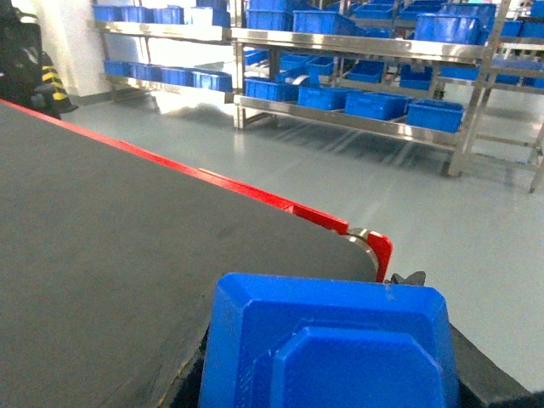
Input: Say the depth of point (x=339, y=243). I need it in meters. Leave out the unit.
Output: 0.490
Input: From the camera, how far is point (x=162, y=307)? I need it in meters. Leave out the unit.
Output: 0.369
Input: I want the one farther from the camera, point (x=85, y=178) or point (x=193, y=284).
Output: point (x=85, y=178)
